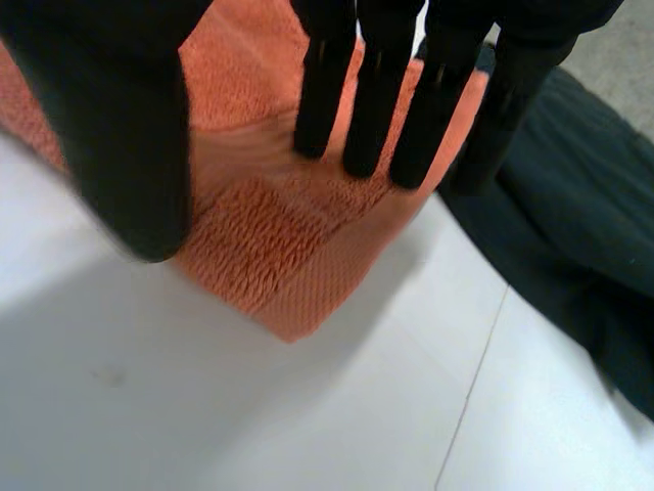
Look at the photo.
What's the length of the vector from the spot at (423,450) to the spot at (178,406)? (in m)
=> ~0.082 m
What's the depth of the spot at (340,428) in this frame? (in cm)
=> 12.2 cm or so.
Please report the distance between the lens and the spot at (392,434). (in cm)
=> Close to 13.1 cm.
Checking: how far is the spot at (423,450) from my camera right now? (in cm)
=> Estimated at 13.3 cm.
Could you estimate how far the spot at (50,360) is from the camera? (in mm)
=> About 94 mm from the camera.
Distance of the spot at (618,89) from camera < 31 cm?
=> no
